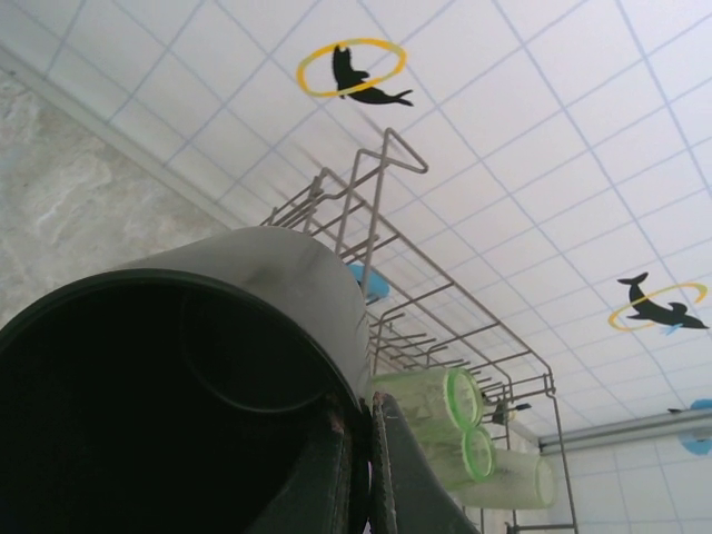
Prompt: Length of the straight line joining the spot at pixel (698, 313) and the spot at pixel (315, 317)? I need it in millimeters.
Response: 723 mm

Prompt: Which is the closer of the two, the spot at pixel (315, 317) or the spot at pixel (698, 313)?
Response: the spot at pixel (315, 317)

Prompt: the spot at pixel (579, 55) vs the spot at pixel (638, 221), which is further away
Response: the spot at pixel (638, 221)

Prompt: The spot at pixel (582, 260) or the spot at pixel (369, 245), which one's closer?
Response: the spot at pixel (369, 245)

